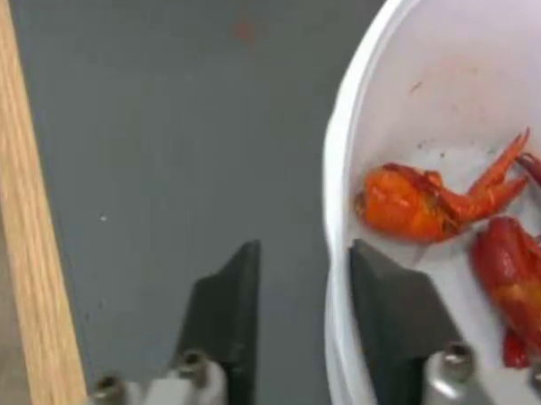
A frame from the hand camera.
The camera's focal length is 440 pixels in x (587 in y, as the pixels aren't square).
**Question:** Which one's nearer, the point at (442, 200) or the point at (160, 50)?
**Answer:** the point at (442, 200)

**Question:** Could you work out the distance between the point at (331, 106) and the point at (160, 50), in cm? Roughly is fine.
**Answer:** 10 cm

**Question:** Between the point at (493, 358) and the point at (331, 106), which is nearer the lens?
**Answer:** the point at (493, 358)

**Question:** Measure the straight-line distance from the point at (492, 265) to the point at (128, 256). I need it in cm. Roughly is fine.
**Answer:** 18 cm

**Question:** How much extra distance from the camera does the point at (305, 100) have compared with the point at (492, 265), in cm? Roughly is fine.
**Answer:** 4 cm

**Question:** I'd like the distance from the camera to the point at (128, 256). I need it in cm. Roughly is fine.
**Answer:** 21 cm

**Question:** What is the Euclidean distance between the point at (442, 200) and the point at (493, 358), in cm? Roughly is fine.
**Answer:** 7 cm

